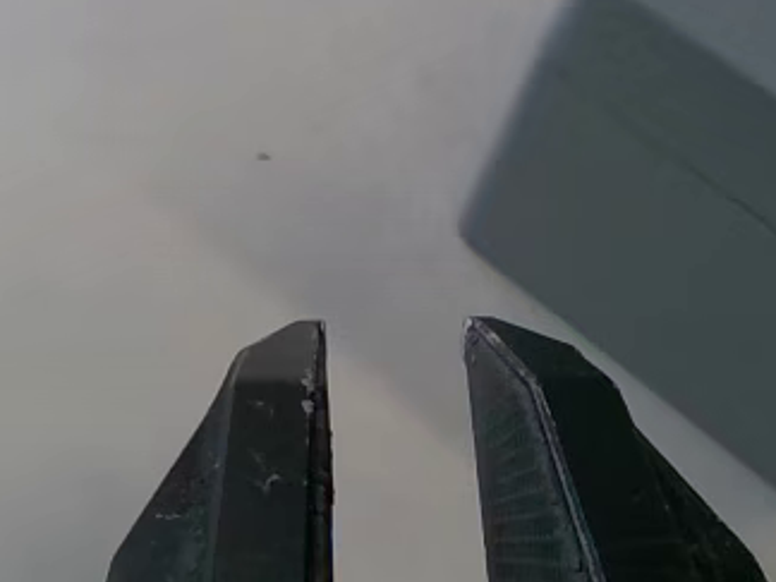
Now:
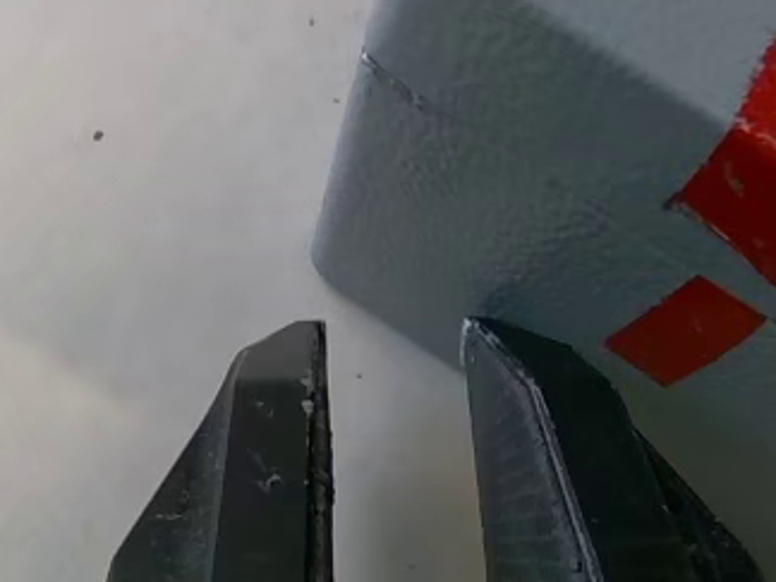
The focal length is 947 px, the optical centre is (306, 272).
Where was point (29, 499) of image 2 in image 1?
hidden
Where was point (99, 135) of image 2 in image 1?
[266, 158]
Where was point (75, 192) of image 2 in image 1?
[248, 200]
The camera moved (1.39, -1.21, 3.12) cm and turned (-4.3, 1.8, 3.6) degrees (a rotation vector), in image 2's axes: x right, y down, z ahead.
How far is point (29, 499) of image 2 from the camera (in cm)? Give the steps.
Same point in image 1: hidden, so can't triangulate
Depth by eye: about 10.2 cm
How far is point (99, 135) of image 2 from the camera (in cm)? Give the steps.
Same point in image 1: (266, 158)
Lens distortion: small
With the camera's turn undone = (266, 158) rotated by (4.3, -1.8, -3.6) degrees = (226, 89)
Disparity in x = 226 - 99 = 127 px
Pixels from centre = 226 - 306 = -80 px
Depth = (focal length * move right - pixels from centre * move ahead) / disparity = (947 * 1.39 - (-80) * 3.12) / 127 = (1316.33 - (-249.6)) / 127 = 1565.93 / 127 = 12.3 cm
